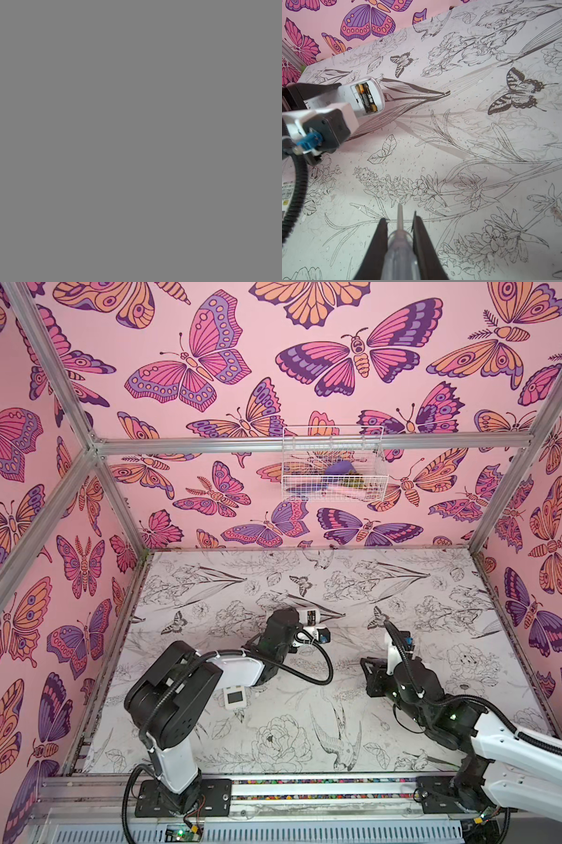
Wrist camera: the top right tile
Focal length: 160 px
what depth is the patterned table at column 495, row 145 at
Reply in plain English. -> The distance from the camera to the patterned table at column 495, row 145 is 0.232 meters.
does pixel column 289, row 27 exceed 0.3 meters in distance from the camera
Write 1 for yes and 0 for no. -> 1
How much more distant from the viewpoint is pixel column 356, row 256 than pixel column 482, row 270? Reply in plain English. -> The difference in camera distance, pixel column 356, row 256 minus pixel column 482, row 270, is 0.040 meters.
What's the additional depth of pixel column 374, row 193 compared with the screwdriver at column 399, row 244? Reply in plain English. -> From the viewpoint, pixel column 374, row 193 is farther than the screwdriver at column 399, row 244 by approximately 0.182 meters.
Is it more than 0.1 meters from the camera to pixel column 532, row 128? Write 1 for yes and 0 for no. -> 1
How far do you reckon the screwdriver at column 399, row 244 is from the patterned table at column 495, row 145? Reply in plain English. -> The vector from the screwdriver at column 399, row 244 to the patterned table at column 495, row 145 has a length of 0.197 meters.
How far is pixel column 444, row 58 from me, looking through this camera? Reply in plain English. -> In this image, the depth of pixel column 444, row 58 is roughly 0.348 meters.
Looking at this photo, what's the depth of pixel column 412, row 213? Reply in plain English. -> The image puts pixel column 412, row 213 at a depth of 0.222 meters.
